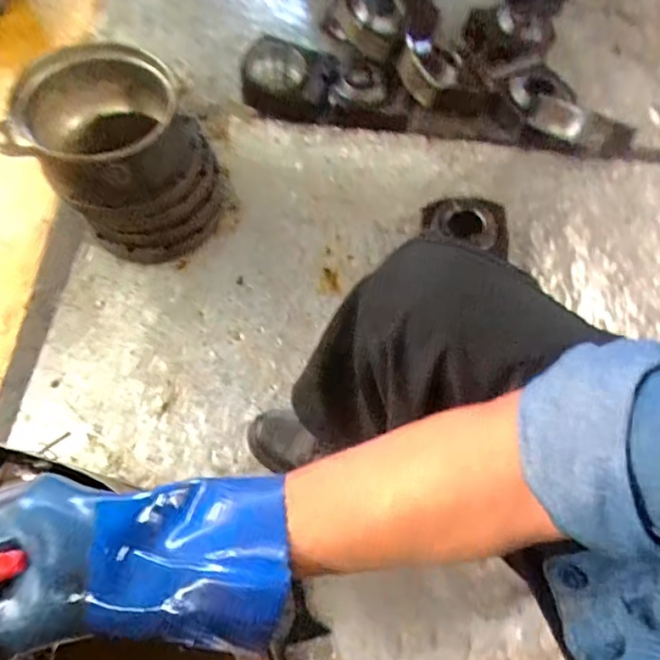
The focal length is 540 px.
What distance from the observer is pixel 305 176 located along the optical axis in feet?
3.715

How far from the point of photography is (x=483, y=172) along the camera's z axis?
3.891 feet

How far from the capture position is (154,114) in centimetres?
95.8

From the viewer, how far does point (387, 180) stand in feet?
3.799

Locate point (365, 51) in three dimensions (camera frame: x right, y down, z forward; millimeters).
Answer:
(87, -690, 1311)

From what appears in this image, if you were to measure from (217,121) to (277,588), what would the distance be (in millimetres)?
1054

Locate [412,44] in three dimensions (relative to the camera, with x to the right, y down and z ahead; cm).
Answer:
(18.8, -64.7, 119.8)

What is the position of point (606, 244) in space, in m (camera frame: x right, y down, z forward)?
(0.581, -0.179, 1.105)

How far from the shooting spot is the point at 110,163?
825 millimetres

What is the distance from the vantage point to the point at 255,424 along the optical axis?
0.853m

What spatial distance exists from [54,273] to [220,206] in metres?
0.330

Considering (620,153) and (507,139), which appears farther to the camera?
(507,139)

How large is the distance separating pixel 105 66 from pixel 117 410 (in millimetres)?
570

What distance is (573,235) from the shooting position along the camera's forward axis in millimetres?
1092

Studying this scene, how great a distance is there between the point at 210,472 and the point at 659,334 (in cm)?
88.1

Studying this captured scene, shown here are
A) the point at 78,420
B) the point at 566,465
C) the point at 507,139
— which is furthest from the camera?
the point at 507,139

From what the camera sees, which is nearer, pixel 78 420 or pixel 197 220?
pixel 78 420

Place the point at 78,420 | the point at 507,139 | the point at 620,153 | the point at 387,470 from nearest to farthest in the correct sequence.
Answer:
1. the point at 387,470
2. the point at 78,420
3. the point at 620,153
4. the point at 507,139

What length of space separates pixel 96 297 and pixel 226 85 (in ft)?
2.425

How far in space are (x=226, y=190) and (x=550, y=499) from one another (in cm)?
92.3

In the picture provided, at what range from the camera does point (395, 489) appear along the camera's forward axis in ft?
1.020

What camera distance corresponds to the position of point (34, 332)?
3.197ft

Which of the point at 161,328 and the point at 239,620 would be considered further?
the point at 161,328
